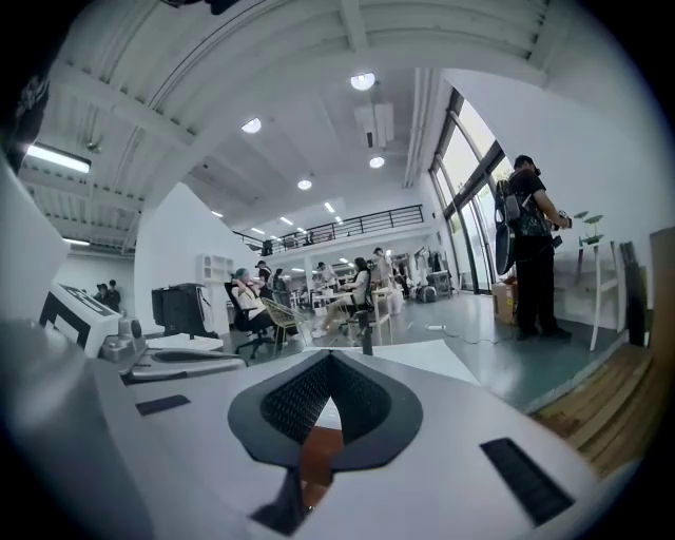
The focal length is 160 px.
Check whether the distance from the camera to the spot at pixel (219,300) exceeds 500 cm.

No

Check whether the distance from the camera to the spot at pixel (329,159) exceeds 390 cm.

Yes

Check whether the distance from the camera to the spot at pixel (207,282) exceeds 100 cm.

Yes

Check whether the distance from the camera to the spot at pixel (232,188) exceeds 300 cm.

Yes

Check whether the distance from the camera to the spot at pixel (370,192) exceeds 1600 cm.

No

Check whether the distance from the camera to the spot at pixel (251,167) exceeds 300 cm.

Yes

